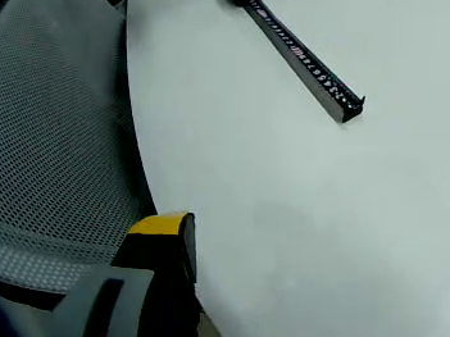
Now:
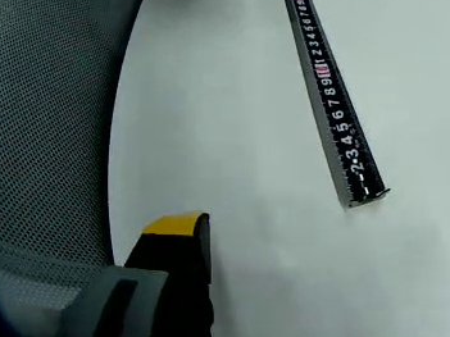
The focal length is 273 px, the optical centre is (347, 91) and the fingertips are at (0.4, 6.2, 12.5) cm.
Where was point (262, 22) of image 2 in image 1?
[237, 38]
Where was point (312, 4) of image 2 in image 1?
[274, 17]
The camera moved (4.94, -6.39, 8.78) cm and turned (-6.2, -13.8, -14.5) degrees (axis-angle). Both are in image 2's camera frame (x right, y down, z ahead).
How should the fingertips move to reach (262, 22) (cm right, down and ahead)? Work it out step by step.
In image 1: (237, 38)
Lens distortion: small
Corrected for the turn = (237, 38) rotated by (6.2, 13.8, 14.5) degrees = (325, -7)
Shift in x = 325 - 262 = 63 px
Pixels from centre = 325 - 347 = -22 px
Depth = (focal length * move right - pixels from centre * move ahead) / shift = (273 * 4.94 - (-22) * 8.78) / 63 = (1348.62 - (-193.16)) / 63 = 1541.78 / 63 = 24.5 cm
Right of the camera ≈ -8.1 cm
Down from the camera ≈ -6.5 cm
Offset = (right, down, depth) - fingertips = (-8.1, -6.5, 24.5) - (0.4, 6.2, 12.5) = (-8.5, -12.7, 12.0) cm
Between the fingers? no
